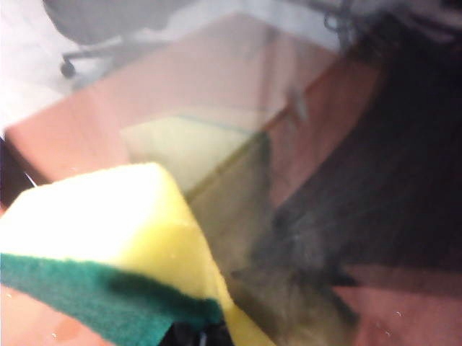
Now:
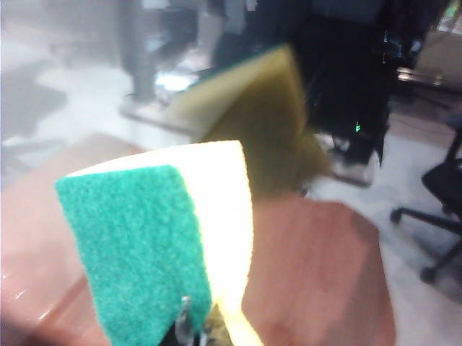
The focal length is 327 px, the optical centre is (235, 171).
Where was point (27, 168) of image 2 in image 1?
[142, 44]
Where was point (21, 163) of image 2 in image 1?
[135, 37]
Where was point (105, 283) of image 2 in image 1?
moved
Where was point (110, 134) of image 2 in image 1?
[243, 15]
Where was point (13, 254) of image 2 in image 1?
[115, 147]
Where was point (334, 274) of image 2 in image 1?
out of view
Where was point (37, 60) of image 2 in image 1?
out of view
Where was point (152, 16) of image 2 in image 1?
out of view
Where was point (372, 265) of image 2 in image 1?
out of view
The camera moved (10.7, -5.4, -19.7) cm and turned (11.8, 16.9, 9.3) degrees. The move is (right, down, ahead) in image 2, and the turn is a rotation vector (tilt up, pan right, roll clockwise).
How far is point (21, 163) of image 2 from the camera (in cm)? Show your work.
In image 1: (135, 37)
Lens distortion: small
With the camera's turn undone = (135, 37) rotated by (-11.8, -16.9, -9.3) degrees = (8, 124)
Shift in y = 124 − 163 = -39 px
Pixels from centre = 124 − 171 = -47 px
Depth = (focal length × move down − pixels from centre × move ahead) ÷ shift = (327 × (-5.4) − (-47) × (-19.7)) ÷ (-39) = (-1765.8 − 925.9) ÷ (-39) = -2691.7 ÷ (-39) = 69.0 cm
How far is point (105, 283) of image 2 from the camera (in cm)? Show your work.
In image 1: it moved, so can't triangulate
Estimated depth ≈ 11.3 cm
